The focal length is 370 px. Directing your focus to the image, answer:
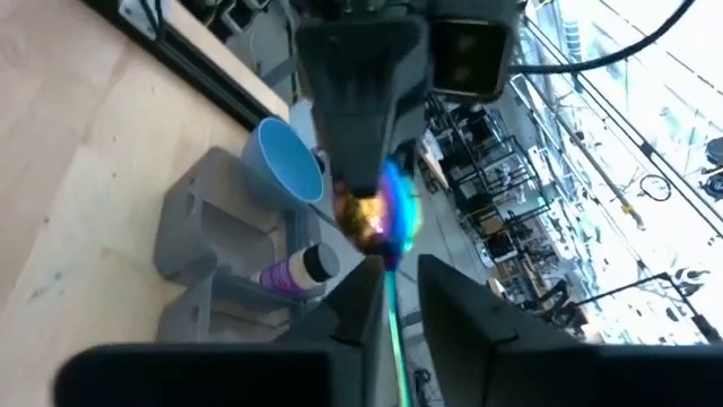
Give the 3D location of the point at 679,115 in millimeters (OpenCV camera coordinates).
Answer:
(3218, -910, 3668)

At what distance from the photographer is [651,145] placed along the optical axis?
3.992 metres

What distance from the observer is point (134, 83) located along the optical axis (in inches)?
17.89

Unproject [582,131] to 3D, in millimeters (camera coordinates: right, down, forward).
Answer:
(2879, -968, 4756)

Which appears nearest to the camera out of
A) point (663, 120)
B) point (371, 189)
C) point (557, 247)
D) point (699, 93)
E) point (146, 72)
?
point (371, 189)

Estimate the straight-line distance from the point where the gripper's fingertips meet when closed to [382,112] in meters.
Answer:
0.069

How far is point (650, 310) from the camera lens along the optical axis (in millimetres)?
3904

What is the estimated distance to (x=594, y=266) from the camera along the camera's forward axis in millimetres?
4459

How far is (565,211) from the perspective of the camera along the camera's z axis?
4.783 m

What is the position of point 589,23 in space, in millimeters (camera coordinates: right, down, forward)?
(2752, -2221, 4396)

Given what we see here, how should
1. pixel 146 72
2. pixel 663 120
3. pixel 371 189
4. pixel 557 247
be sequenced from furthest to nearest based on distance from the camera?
1. pixel 557 247
2. pixel 663 120
3. pixel 146 72
4. pixel 371 189

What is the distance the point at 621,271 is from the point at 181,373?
529.0 centimetres

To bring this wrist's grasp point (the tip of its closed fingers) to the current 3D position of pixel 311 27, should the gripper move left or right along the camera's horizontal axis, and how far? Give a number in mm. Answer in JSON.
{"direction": "left", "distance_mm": 33}

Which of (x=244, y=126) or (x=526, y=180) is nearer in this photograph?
(x=244, y=126)

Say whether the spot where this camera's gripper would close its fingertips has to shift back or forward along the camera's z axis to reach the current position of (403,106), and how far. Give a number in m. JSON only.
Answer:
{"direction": "forward", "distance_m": 0.073}

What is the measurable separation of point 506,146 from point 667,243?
84.54 inches

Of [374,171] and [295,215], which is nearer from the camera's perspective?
[374,171]

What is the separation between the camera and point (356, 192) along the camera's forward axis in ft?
0.446

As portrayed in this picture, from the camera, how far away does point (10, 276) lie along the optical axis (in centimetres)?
26.4

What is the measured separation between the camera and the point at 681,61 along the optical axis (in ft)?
11.680

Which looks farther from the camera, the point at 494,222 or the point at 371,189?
the point at 494,222

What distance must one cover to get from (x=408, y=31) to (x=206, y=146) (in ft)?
1.443

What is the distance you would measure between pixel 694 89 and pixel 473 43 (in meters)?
4.694

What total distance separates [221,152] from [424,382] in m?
2.757

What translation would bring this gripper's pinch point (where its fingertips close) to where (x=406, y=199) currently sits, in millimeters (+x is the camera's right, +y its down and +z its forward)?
(6, -21, 33)

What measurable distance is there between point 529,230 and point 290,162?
16.078 feet

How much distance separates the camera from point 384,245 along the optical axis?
0.134 meters
